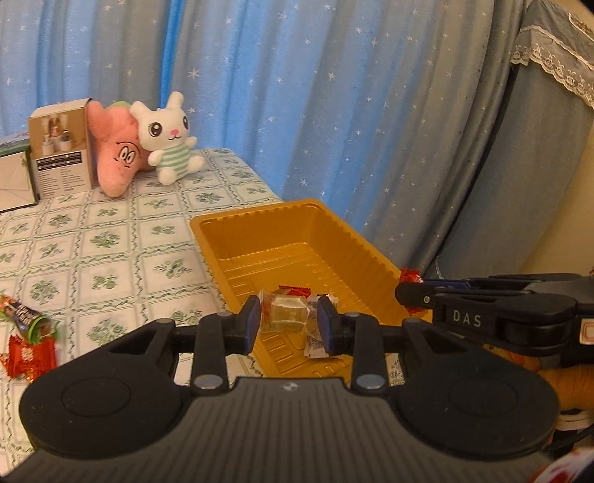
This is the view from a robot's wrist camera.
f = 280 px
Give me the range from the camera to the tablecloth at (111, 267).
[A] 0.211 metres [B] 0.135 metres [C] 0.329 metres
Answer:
C
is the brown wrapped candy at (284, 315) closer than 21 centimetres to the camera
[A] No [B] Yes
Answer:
B
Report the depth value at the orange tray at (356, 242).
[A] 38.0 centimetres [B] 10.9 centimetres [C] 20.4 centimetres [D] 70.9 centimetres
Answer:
A
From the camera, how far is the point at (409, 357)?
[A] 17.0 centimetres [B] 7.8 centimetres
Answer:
B
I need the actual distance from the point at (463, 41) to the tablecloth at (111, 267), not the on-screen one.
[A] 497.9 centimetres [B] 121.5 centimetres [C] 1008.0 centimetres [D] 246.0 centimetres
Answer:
B
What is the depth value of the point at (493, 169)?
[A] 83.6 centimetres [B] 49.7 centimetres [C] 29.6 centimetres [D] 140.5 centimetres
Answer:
A
